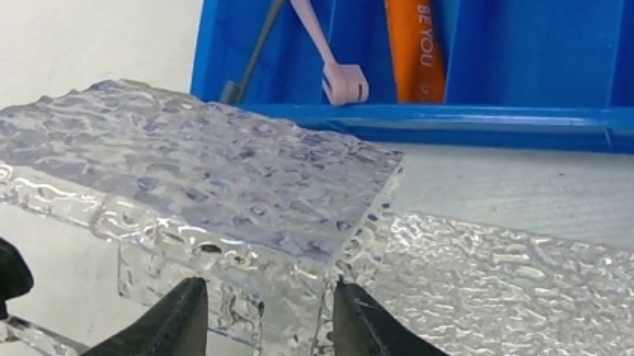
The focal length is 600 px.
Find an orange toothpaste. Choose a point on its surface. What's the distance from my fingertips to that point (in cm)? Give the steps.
Where the fingertips would meet: pixel (267, 294), depth ≈ 14.9 cm
Orange toothpaste: pixel (418, 56), depth ≈ 38.0 cm
Ahead = object depth − fingertip depth = 38.0 − 14.9 = 23.1 cm
Right of the fingertips ≈ 9.2 cm
Down from the fingertips ≈ -12.3 cm
Straight-line distance = √(ahead² + right² + down²) = √(23.1² + 9.2² + (-12.3)²) = 27.7 cm
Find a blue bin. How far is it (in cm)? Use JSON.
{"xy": [625, 47], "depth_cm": 32.3}
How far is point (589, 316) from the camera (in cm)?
33.9
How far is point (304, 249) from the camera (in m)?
0.13
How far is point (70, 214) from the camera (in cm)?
13.9
